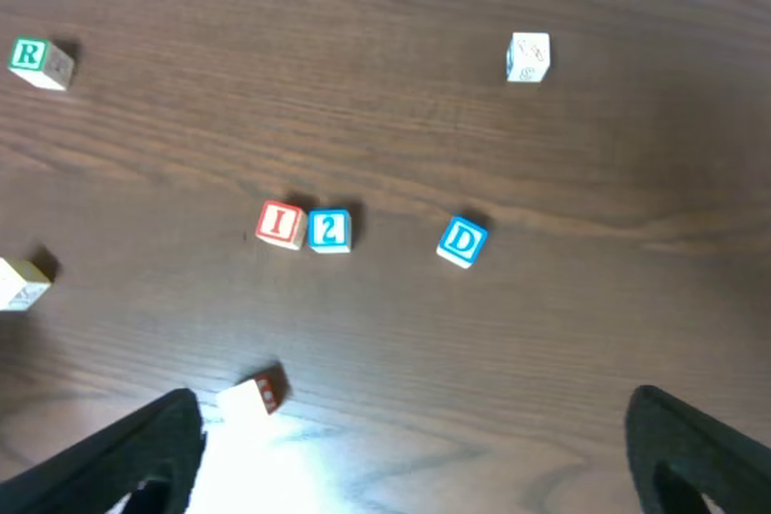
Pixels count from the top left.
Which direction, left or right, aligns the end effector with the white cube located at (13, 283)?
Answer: left
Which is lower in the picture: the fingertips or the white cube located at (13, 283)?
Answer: the fingertips
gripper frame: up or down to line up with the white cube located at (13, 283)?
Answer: down
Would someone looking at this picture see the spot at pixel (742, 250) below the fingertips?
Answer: no
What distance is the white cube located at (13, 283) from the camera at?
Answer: 14.2 inches
